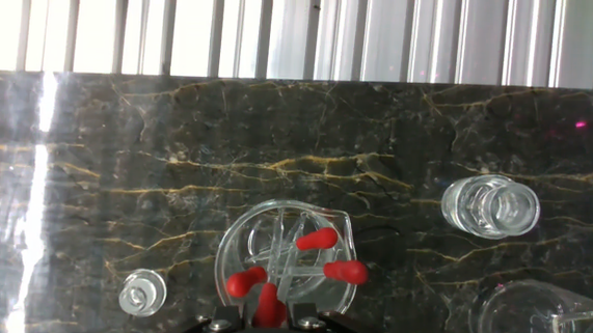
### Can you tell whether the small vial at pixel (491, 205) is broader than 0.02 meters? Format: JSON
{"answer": true}

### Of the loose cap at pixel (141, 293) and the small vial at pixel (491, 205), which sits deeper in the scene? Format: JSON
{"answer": "loose cap"}

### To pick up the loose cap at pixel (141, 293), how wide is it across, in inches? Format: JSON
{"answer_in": 1.3}

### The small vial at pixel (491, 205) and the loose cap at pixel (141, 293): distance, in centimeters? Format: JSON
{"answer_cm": 26.9}

